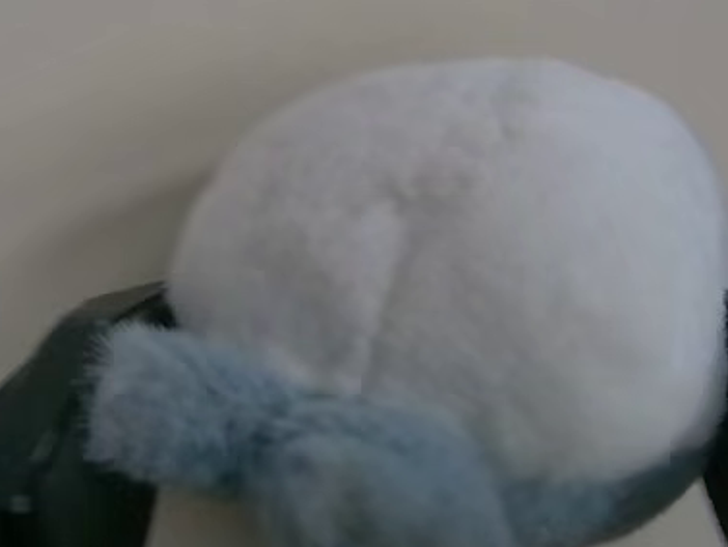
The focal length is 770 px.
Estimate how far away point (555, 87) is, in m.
0.081
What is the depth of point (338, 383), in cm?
7.1
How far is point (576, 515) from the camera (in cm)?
7.2
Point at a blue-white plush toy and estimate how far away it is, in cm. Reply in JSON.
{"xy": [445, 356], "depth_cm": 6.9}
